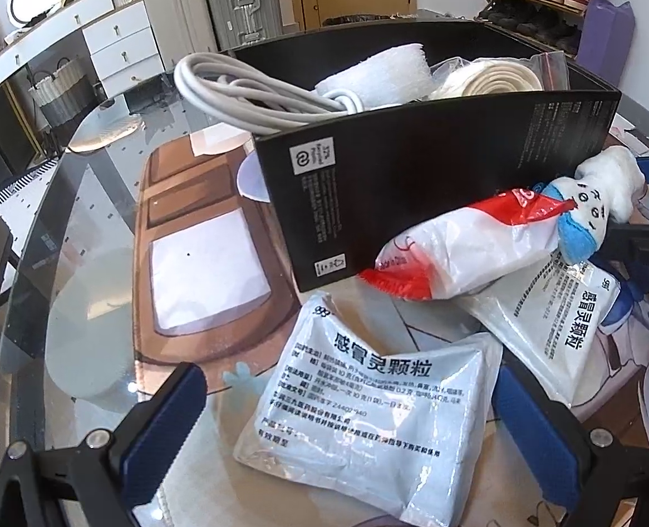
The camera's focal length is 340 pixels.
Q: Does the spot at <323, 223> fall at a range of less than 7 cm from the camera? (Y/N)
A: N
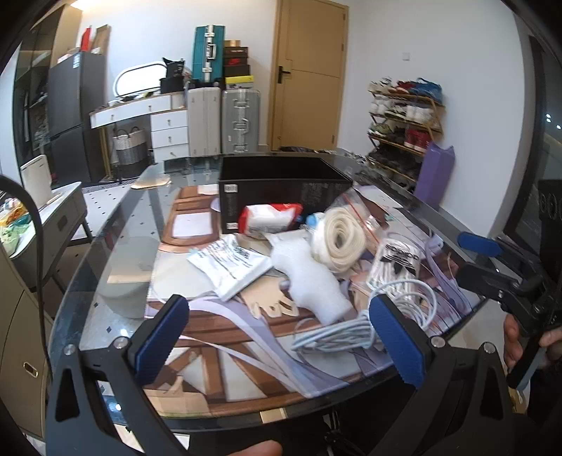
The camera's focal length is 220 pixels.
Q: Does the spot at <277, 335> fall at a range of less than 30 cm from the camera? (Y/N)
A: Y
